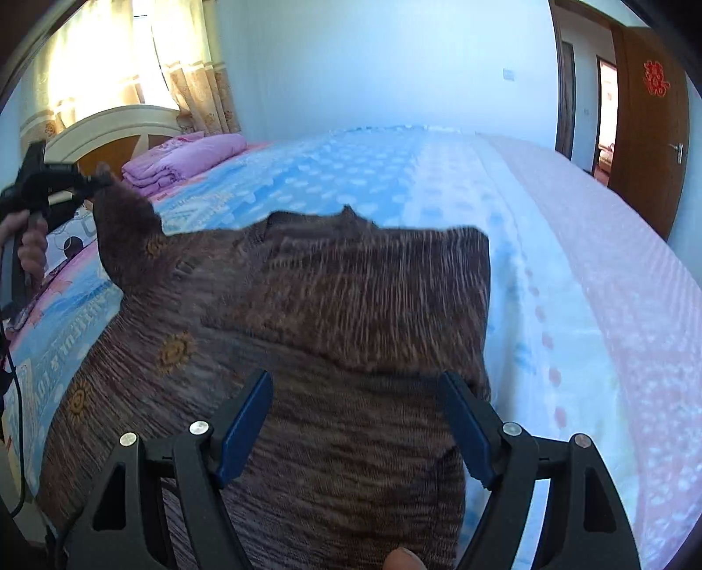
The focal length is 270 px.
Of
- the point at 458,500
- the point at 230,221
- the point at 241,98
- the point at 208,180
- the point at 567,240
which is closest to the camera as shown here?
the point at 458,500

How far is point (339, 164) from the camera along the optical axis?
54.1 cm

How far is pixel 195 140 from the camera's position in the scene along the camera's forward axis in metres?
1.022

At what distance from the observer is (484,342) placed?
0.555 feet

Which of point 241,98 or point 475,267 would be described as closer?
point 475,267

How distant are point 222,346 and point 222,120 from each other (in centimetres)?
177.0

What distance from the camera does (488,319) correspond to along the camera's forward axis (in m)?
0.183

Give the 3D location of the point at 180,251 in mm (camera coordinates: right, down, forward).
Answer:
(-255, -74, 329)

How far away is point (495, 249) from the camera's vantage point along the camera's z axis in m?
0.246

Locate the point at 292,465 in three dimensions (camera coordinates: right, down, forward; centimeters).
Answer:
(-3.2, 8.4, 11.8)

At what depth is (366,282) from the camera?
210 millimetres

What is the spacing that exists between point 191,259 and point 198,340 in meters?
0.168

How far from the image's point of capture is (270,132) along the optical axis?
73.03 inches

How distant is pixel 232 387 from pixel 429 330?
5.27 inches

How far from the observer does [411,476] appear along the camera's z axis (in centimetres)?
10.8

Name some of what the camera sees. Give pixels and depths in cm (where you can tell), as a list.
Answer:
- black cable [18,395]
- brown knit sweater [351,307]: 19.3 cm
- headboard [110,127]
- sleeve [127,228]
- brown door [645,132]

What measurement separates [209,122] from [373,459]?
5.817ft

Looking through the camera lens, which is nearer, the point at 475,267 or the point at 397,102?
the point at 475,267
